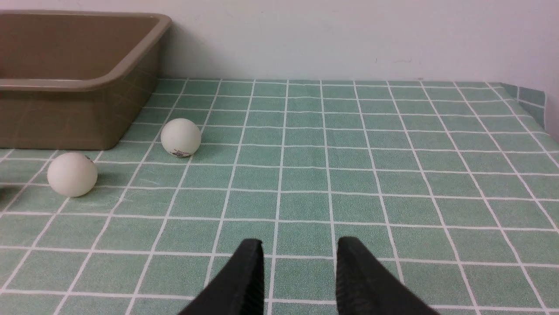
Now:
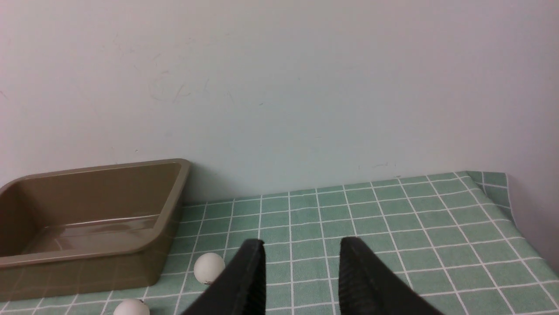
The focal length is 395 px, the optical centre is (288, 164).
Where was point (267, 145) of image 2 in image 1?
[270, 12]
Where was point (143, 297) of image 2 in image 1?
[94, 160]
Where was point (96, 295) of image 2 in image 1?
[36, 152]
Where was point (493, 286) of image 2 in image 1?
[530, 197]
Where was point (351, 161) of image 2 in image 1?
[368, 50]
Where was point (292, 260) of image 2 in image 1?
[284, 146]
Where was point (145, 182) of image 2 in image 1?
[114, 38]
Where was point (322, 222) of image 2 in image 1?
[325, 112]
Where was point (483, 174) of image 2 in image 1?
[519, 89]
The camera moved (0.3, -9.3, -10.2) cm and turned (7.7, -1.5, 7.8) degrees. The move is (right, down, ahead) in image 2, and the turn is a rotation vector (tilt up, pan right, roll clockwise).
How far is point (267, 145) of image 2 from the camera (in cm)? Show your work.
Match in image 1: (270, 12)
Lens distortion: small
With the camera's turn undone = (270, 12) rotated by (-7.7, 1.5, -7.8) degrees = (265, 73)
Parallax in y = 73 - 145 = -72 px
Pixels from centre = 73 - 164 = -91 px
Depth = (focal length * move down - pixels from centre * move ahead) / parallax = (395 * (-9.3) - (-91) * (-10.2)) / (-72) = (-3673.5 - 928.2) / (-72) = -4601.7 / (-72) = 63.9 cm
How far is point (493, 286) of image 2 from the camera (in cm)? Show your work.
Match in image 1: (530, 197)
Lens distortion: small
With the camera's turn undone = (530, 197) rotated by (-7.7, 1.5, -7.8) degrees = (554, 217)
Parallax in y = 217 - 286 = -69 px
Pixels from centre = 217 - 164 = 53 px
Depth = (focal length * move down - pixels from centre * move ahead) / parallax = (395 * (-9.3) - 53 * (-10.2)) / (-69) = (-3673.5 - (-540.6)) / (-69) = -3132.9 / (-69) = 45.4 cm
